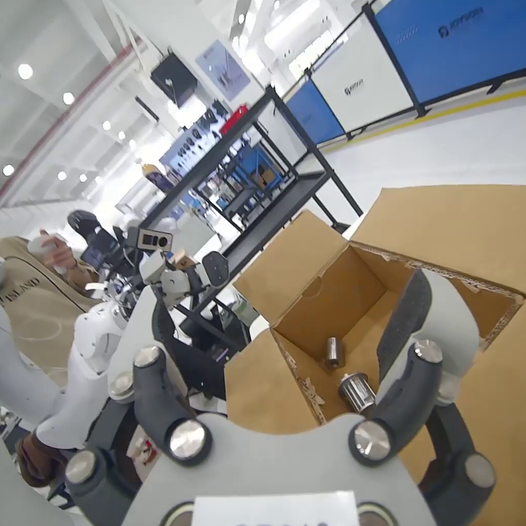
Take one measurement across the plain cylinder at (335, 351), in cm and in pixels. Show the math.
Physical size ~ 5.8 cm
Edge pixels: (335, 337), (335, 367)
Size in pixels = 367 - 337 = 30 px
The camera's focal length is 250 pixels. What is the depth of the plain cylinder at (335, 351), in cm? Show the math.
Depth = focal length * physical size / size in pixels = 250 * 5.8 / 30 = 48.3 cm
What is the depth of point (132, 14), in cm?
279.4
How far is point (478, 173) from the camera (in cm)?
151.1
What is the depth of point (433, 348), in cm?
7.1
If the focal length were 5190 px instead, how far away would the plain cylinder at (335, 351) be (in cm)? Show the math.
Depth = focal length * physical size / size in pixels = 5190 * 5.8 / 30 = 1003.4 cm
